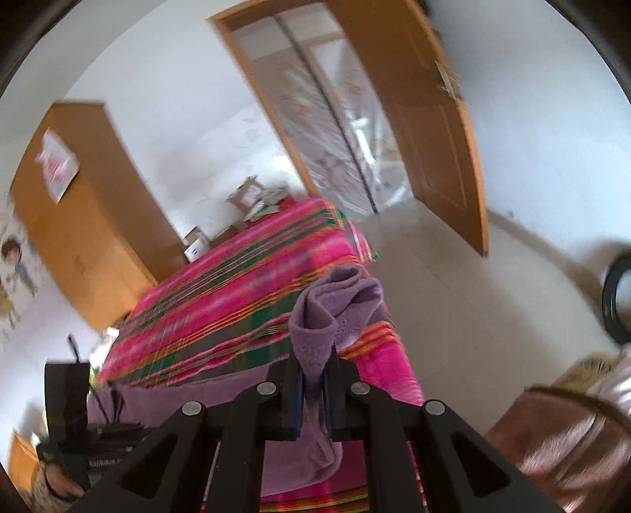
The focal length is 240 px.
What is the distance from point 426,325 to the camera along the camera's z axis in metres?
0.992

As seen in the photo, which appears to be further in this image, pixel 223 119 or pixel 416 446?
pixel 223 119

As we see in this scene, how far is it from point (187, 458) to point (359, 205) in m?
2.057

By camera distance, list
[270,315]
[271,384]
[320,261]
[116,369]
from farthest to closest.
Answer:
1. [116,369]
2. [320,261]
3. [270,315]
4. [271,384]

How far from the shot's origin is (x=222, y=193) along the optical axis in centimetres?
148.8

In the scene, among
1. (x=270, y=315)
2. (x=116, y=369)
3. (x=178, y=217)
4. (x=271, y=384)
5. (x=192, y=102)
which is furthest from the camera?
(x=178, y=217)

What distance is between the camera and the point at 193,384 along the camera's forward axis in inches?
9.73

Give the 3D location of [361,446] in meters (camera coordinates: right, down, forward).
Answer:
(0.035, 0.125, 0.144)

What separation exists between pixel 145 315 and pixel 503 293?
1417mm

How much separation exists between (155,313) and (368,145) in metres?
1.862

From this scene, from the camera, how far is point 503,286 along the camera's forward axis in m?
0.903

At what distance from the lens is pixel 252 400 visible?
73mm

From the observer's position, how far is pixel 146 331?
19.04 inches

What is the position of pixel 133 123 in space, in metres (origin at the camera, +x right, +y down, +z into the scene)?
(-1.260, -1.067, 1.065)

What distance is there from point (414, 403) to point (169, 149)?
179.4 cm

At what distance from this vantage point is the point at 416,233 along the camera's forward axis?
153.2cm

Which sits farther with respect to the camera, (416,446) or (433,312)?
(433,312)

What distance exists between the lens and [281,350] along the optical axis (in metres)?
0.260

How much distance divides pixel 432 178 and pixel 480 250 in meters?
0.578

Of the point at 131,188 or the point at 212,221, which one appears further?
the point at 212,221

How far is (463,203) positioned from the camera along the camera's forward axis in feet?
3.604

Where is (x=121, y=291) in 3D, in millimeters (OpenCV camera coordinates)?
(-1134, 86, 1089)

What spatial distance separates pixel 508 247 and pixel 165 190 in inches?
87.46
